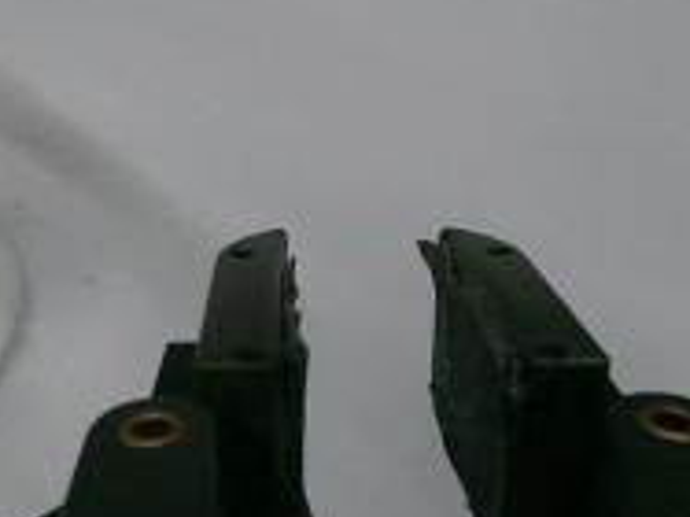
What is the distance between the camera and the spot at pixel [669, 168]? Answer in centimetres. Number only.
23.2
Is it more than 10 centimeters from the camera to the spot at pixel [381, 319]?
yes
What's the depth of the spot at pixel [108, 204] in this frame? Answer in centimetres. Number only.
22.8
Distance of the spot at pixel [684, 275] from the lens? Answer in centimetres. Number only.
21.5
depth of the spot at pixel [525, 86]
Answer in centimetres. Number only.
24.8
